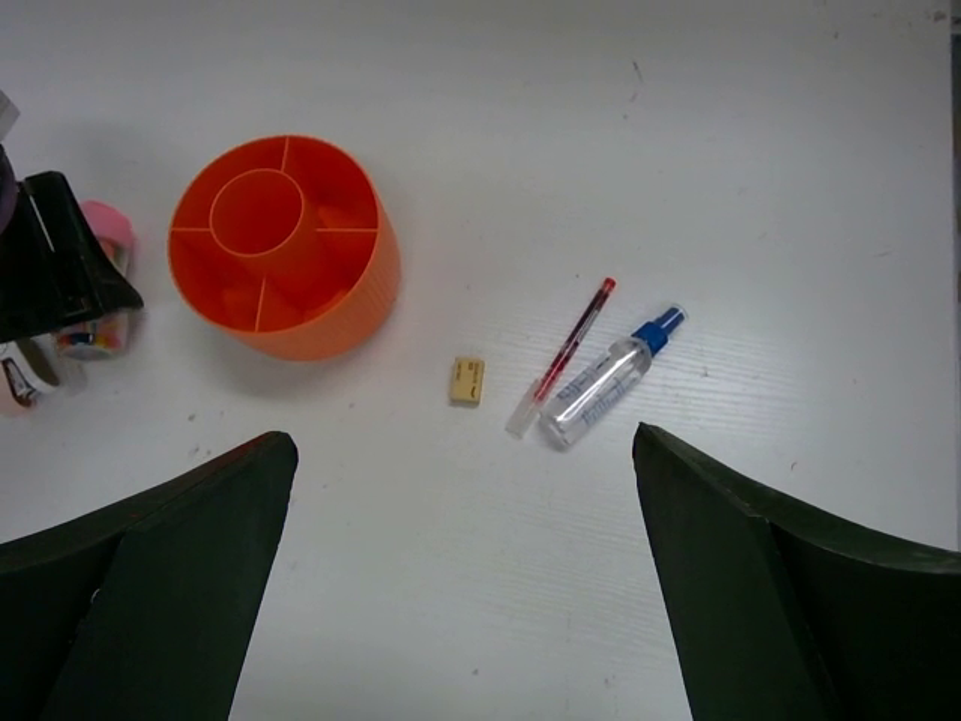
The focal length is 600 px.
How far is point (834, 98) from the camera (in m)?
0.499
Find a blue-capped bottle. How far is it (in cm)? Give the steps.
Pixel: (592, 394)
Opposite edges: (549, 434), (683, 311)
Size in the image = √((683 - 549)² + (434 - 311)²) = 182 px
Actual size ≈ 13.5 cm
Distance from the camera = focal length · actual size / size in the image = 600 · 13.5 / 182 = 44.5 cm
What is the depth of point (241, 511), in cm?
11.7
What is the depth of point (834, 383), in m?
0.436
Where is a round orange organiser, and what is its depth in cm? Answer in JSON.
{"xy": [286, 256], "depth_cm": 37.3}
